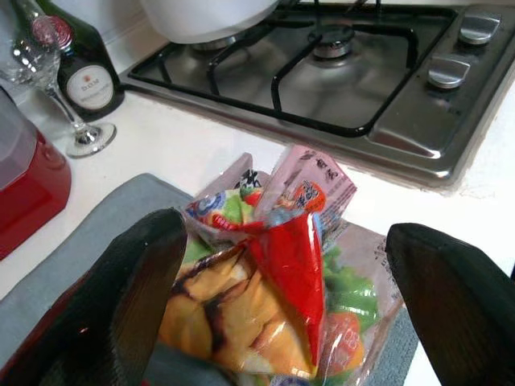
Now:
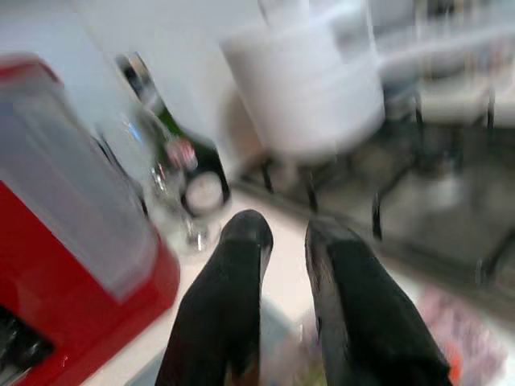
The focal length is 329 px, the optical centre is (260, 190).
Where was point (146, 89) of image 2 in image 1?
out of view
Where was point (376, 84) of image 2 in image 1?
out of view
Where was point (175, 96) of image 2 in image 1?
out of view
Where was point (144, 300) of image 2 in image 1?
[31, 200]
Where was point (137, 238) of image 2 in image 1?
[9, 131]
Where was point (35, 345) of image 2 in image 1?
out of view
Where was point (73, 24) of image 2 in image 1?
out of view
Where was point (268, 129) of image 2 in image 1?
[159, 10]
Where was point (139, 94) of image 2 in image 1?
out of view
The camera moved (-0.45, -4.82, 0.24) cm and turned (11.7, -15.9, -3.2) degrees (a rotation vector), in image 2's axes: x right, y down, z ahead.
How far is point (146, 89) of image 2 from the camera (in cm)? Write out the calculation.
Same point in image 1: out of view, so can't triangulate
Depth by eye: about 39.6 cm
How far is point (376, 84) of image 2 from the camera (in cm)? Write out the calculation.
Same point in image 1: out of view, so can't triangulate
Depth by eye: about 37.6 cm
